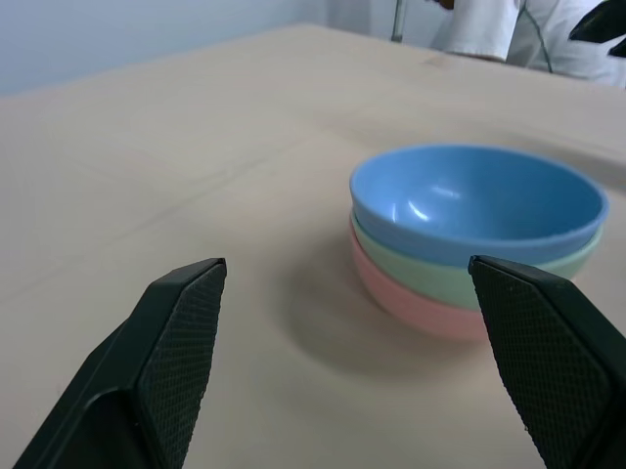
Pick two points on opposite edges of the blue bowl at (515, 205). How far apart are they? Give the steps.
Real size ≈ 13.8 cm
Endpoints: (353, 205), (607, 205)
Size in pixels = 607 − 353 = 254 px
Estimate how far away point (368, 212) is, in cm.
20.6
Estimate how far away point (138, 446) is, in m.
0.060
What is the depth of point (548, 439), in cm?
7.0
